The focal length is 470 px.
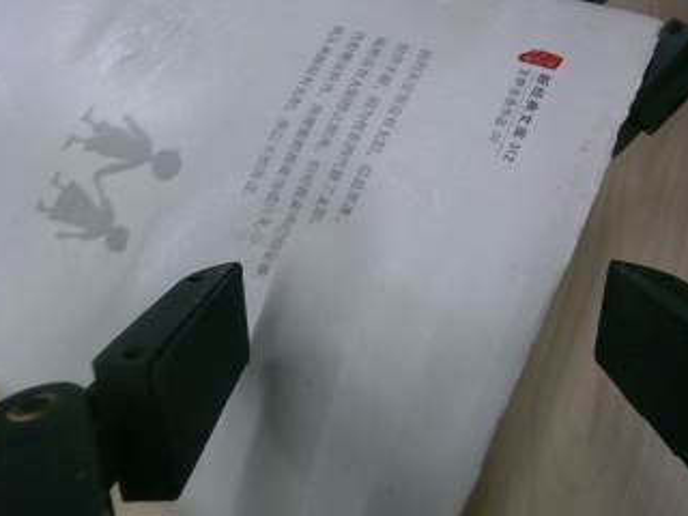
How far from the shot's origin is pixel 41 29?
178 millimetres

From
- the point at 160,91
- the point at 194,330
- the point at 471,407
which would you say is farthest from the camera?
the point at 160,91

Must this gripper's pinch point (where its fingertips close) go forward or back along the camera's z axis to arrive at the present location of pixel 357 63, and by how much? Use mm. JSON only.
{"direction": "forward", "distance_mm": 19}

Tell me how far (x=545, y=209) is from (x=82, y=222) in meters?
0.135

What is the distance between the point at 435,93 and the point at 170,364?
0.093 metres

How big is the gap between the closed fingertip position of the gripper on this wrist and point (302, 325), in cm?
2.9

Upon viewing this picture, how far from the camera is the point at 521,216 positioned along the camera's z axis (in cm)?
10.6

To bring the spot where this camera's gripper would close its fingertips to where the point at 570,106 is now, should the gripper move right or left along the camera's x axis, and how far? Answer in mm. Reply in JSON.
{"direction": "right", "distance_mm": 38}

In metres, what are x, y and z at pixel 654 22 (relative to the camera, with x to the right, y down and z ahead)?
(0.076, -0.058, 0.108)

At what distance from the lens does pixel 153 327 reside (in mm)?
74

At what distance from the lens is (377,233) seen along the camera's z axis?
0.375 feet

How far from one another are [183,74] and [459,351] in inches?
4.74

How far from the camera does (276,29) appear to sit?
0.473 feet

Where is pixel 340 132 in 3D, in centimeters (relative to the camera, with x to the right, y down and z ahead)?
(-0.1, -3.4, 12.6)

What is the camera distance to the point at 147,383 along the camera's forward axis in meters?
0.065

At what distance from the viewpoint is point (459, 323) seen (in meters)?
0.104

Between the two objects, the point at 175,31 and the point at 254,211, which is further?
the point at 175,31

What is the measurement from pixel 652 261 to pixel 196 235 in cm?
14.6

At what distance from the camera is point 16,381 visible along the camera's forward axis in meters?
0.143

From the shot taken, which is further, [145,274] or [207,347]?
[145,274]

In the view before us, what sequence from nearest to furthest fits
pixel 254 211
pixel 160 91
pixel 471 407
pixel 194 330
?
1. pixel 194 330
2. pixel 471 407
3. pixel 254 211
4. pixel 160 91

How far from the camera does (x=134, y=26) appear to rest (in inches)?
6.44

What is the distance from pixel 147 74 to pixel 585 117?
13.4 centimetres

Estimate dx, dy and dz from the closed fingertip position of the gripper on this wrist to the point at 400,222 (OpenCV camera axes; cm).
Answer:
(-0.4, -1.6, 0.1)

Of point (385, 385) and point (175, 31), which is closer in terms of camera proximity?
point (385, 385)

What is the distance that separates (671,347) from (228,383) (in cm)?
7.5

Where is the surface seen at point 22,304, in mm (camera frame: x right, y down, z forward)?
(-100, 14, 152)
